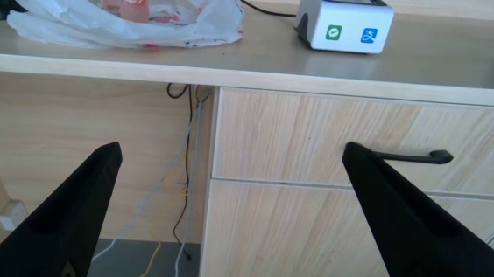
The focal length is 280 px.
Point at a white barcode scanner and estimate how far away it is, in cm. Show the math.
Pixel: (345, 24)
Endpoints: (294, 27), (391, 27)
Apparent span = 391 - 294 = 97 px
True span: about 12.9 cm
Depth = focal length * true span / apparent span = 280 * 12.9 / 97 = 37.2 cm
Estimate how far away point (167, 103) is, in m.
0.889
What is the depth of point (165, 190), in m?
1.108
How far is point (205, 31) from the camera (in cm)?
34.9
